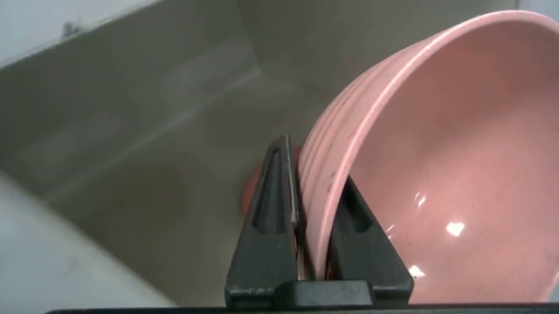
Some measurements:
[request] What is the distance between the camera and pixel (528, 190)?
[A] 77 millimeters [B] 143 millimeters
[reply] B
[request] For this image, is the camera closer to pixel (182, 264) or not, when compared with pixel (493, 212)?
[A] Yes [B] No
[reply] B
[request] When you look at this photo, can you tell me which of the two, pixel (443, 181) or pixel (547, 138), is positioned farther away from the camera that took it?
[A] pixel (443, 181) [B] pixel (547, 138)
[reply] A
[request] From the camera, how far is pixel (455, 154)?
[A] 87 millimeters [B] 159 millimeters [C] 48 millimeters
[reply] B
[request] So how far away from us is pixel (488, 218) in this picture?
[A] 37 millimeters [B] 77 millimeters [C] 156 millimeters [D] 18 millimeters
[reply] C
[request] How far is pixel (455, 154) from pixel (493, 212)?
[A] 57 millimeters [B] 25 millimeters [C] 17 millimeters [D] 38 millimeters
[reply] D
